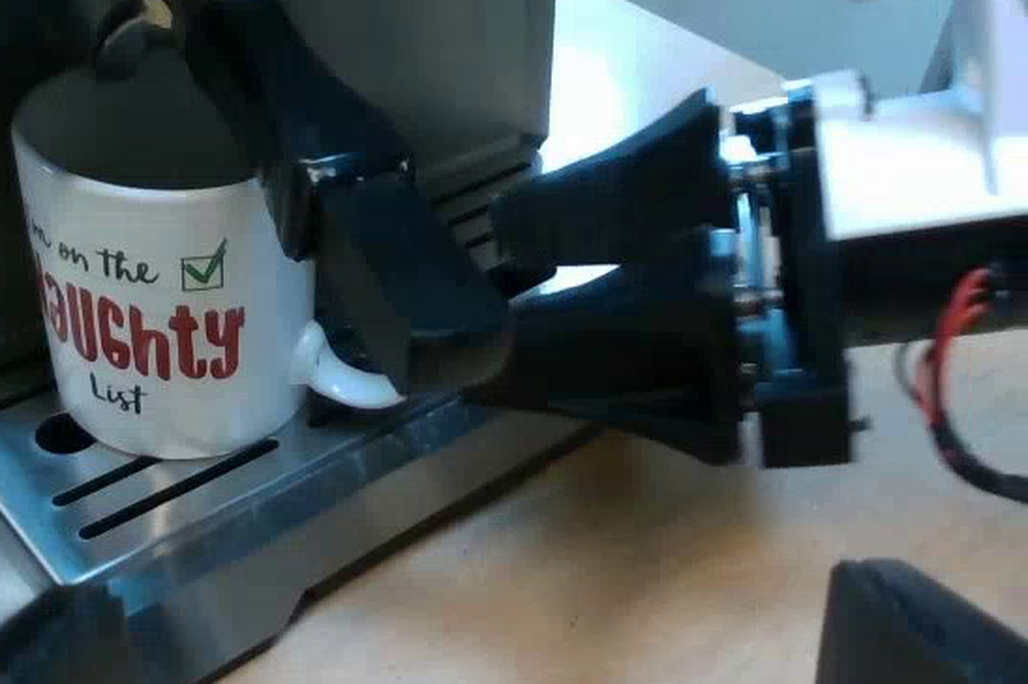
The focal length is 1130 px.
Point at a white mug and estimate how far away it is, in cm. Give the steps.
Position in the image: (188, 347)
Edge pixels: (33, 93), (257, 439)
Span in the image = √((257 - 33)² + (439 - 93)²) = 412 px
True span ≈ 11.5 cm
Distance from the camera = focal length × true span / span in the image = 1130 × 11.5 / 412 = 31.5 cm
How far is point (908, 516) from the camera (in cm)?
43.6
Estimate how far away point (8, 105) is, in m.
0.329
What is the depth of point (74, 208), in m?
0.287
